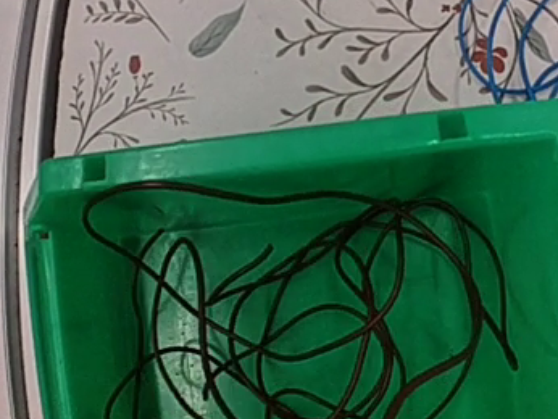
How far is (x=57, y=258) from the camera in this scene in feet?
0.56

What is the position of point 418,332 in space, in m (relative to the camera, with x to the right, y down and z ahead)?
(0.049, 0.045, 0.189)

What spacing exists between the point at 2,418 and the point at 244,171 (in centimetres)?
17.4

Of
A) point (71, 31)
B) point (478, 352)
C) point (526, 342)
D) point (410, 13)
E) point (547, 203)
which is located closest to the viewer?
point (547, 203)

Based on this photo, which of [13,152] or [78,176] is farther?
[13,152]

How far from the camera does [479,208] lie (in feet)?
0.62

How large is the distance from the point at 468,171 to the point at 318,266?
0.07 metres

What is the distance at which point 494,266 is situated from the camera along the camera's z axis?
0.609ft

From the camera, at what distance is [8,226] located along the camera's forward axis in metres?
0.22

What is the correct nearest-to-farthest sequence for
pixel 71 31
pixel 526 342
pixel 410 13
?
pixel 526 342, pixel 410 13, pixel 71 31

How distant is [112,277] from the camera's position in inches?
7.72

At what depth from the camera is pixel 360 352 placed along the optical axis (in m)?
0.19

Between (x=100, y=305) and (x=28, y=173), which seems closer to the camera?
(x=100, y=305)

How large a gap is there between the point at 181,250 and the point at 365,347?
0.08 metres

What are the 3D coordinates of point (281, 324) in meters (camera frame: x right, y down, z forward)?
(0.000, 0.042, 0.196)

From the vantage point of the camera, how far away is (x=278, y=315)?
0.646 feet

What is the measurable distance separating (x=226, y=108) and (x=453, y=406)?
14.2 cm

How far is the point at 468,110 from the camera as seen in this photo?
4.81 inches

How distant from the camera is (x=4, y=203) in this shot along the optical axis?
224mm

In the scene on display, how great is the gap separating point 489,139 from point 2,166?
0.20 m

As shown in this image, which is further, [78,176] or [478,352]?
[478,352]

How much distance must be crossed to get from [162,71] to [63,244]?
85mm

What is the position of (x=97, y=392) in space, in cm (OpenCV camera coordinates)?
(-6.4, 6.3, 17.7)
